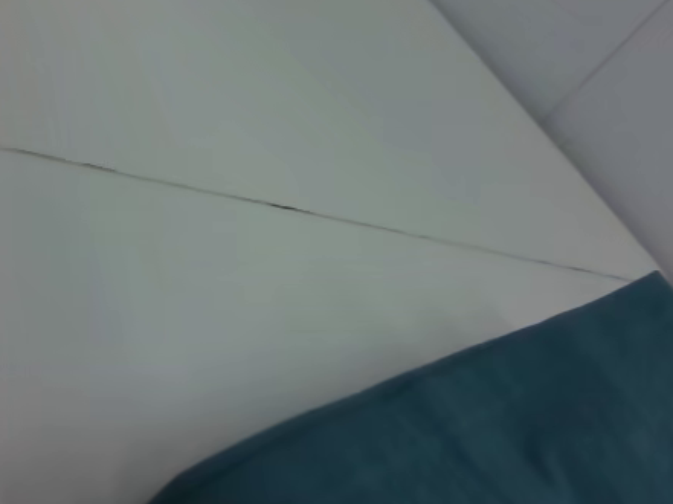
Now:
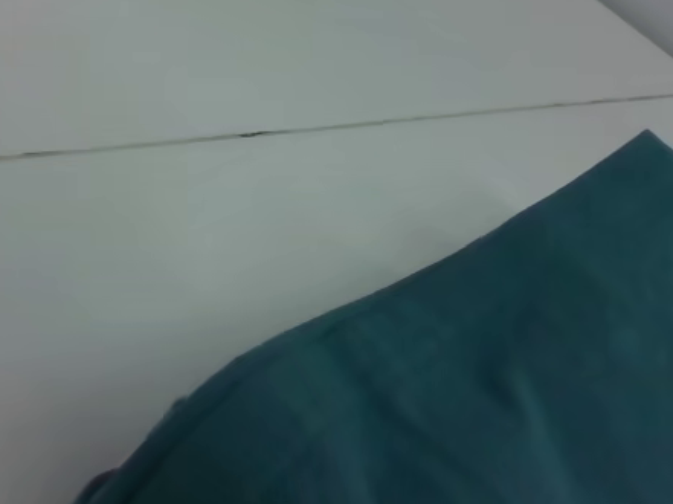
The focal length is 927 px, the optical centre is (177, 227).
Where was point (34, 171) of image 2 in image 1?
[95, 182]
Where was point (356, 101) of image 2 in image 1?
[374, 205]
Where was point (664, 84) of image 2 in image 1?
[635, 271]
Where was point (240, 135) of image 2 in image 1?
[272, 204]
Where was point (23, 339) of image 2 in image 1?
[68, 322]
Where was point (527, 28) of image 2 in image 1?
[525, 188]
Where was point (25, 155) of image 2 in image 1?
[88, 166]
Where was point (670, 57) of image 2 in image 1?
[643, 249]
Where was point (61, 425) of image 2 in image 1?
[91, 406]
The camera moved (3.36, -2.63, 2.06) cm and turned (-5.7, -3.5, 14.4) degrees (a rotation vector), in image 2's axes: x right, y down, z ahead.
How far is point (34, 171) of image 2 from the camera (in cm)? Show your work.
Match in image 1: (95, 182)
Lens distortion: small
Without the rotation = (95, 182) rotated by (5.7, 3.5, -14.4) degrees = (131, 105)
Parallax in x = 131 − 34 = 97 px
Pixels from centre = 131 − 177 = -46 px
Depth = (focal length × move right − pixels from centre × move ahead) ÷ parallax = (927 × 3.36 − (-46) × 2.06) ÷ 97 = (3114.72 − (-94.76)) ÷ 97 = 3209.48 ÷ 97 = 33.1 cm
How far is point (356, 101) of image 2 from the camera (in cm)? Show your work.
Match in image 1: (374, 205)
Lens distortion: small
Without the rotation = (374, 205) rotated by (5.7, 3.5, -14.4) degrees = (412, 55)
Parallax in x = 412 − 356 = 56 px
Pixels from centre = 412 − 177 = 235 px
Depth = (focal length × move right − pixels from centre × move ahead) ÷ parallax = (927 × 3.36 − 235 × 2.06) ÷ 56 = (3114.72 − 484.1) ÷ 56 = 2630.62 ÷ 56 = 47.0 cm
